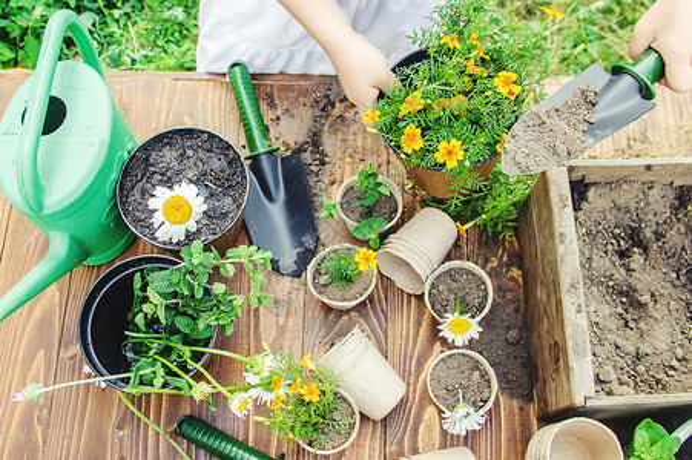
The watering can handle @ x=43, y=95 has a depth from the camera of 34.5 inches.
The estimated distance from the watering can handle @ x=43, y=95 to the black plastic pot @ x=115, y=318 is 10.8 inches.
In camera coordinates, pixel x=476, y=103 has a depth of 37.0 inches.
In this image, the depth of the gardening scoop @ x=273, y=189 is roughly 43.0 inches.
Looking through the camera, the black plastic pot @ x=115, y=318 is about 39.4 inches away.
Relative to the camera, pixel x=158, y=174 sits at a depth of 40.5 inches.
